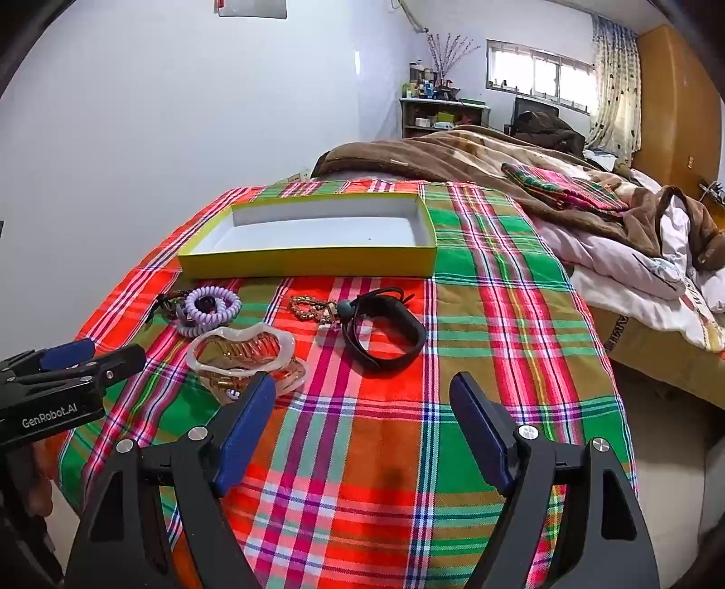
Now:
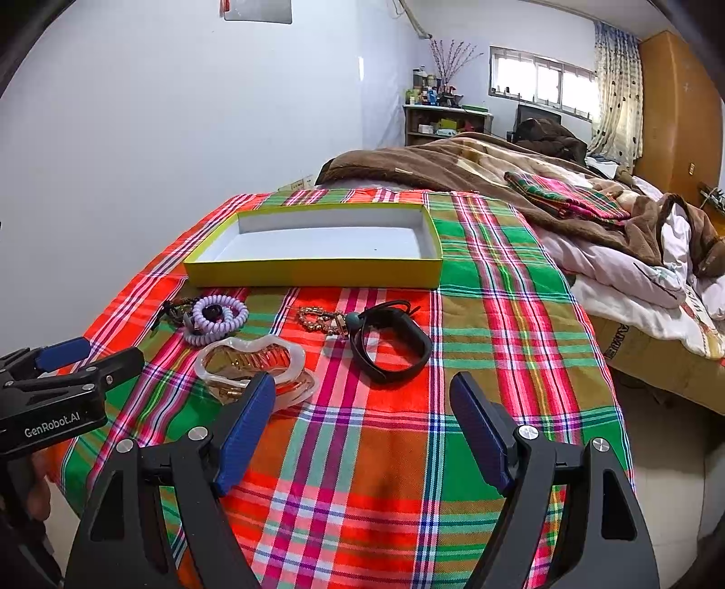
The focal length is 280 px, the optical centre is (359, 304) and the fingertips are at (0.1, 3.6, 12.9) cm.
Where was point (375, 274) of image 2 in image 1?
[369, 263]
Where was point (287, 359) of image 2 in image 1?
[277, 347]
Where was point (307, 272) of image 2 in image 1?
[300, 261]
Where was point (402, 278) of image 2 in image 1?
[396, 267]
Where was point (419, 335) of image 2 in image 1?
[413, 323]
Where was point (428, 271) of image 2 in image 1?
[423, 259]
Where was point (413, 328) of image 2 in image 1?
[407, 316]
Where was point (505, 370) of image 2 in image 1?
[502, 359]
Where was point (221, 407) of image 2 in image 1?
[217, 403]
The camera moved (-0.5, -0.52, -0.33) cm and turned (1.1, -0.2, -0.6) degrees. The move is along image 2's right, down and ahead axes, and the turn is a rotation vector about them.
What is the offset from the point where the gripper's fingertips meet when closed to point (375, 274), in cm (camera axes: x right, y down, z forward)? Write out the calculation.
In image 1: (369, 263)
Lens distortion: small
Without the rotation = (369, 263) rotated by (-1.1, 0.2, 0.6) degrees = (370, 269)
Disparity in x = 370 - 375 = -5 px, too small to triangulate
Estimated depth ~ 26.1 cm
Right of the camera = (x - centre x) * depth / focal length = (375 - 359) * 26.1 / 280 = 1.5 cm
Down from the camera = (y - centre y) * depth / focal length = (274 - 304) * 26.1 / 280 = -2.8 cm
Offset = (right, down, depth) - fingertips = (1.5, -2.8, 26.1) - (0.1, 3.6, 12.9) = (1.4, -6.4, 13.2) cm
Between the fingers? no
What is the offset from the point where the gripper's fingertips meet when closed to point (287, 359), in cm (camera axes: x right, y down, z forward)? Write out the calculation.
In image 1: (277, 347)
Lens distortion: small
Without the rotation = (277, 347) rotated by (-1.1, 0.2, 0.6) degrees = (277, 352)
Disparity in x = 277 - 287 = -10 px
Pixels from centre = 277 - 359 = -82 px
Depth = (focal length * move right - pixels from centre * move ahead) / disparity = (280 * (-0.5) - (-82) * (-0.33)) / (-10) = (-140 - 27.06) / (-10) = -167.06 / (-10) = 16.7 cm
Right of the camera ~ -4.5 cm
Down from the camera ~ 3.4 cm
Offset = (right, down, depth) - fingertips = (-4.5, 3.4, 16.7) - (0.1, 3.6, 12.9) = (-4.6, -0.2, 3.8) cm
Between the fingers? no
